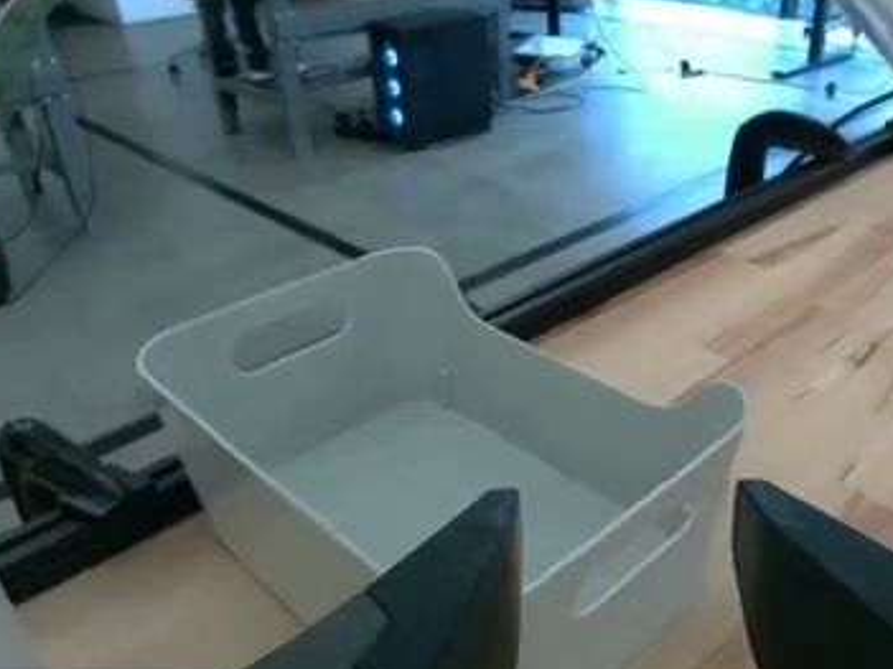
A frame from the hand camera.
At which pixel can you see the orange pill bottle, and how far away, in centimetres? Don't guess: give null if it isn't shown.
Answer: null
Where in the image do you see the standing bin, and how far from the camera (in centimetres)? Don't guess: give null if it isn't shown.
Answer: x=438, y=461, 37.0 cm
